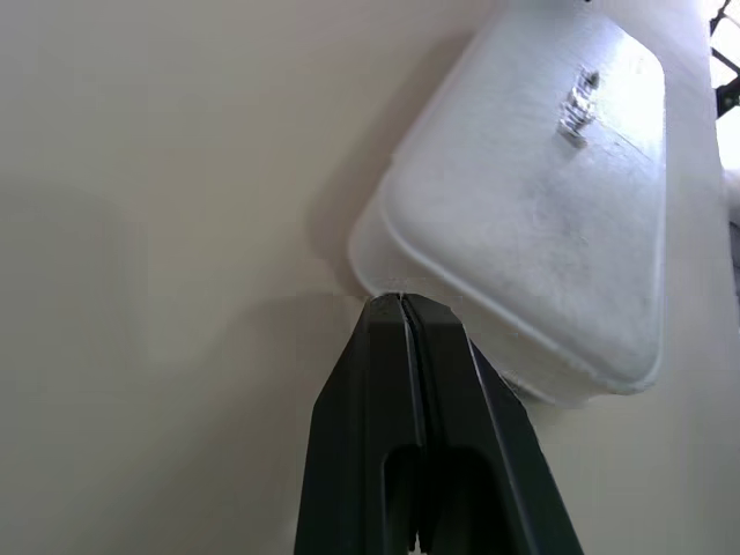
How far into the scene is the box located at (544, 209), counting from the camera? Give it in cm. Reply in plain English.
Estimated at 11.8 cm.
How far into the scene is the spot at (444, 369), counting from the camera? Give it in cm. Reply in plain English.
Estimated at 6.6 cm.
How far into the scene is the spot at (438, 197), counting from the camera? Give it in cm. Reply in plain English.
Estimated at 10.5 cm.
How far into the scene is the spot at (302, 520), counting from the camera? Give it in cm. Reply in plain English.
Estimated at 5.4 cm.
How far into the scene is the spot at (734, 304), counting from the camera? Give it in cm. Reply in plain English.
Estimated at 22.2 cm.
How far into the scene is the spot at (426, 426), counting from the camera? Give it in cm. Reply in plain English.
Estimated at 6.1 cm.
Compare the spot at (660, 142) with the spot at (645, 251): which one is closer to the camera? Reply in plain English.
That's the spot at (645, 251).
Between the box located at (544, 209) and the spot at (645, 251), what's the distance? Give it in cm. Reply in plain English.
Around 3.5 cm.
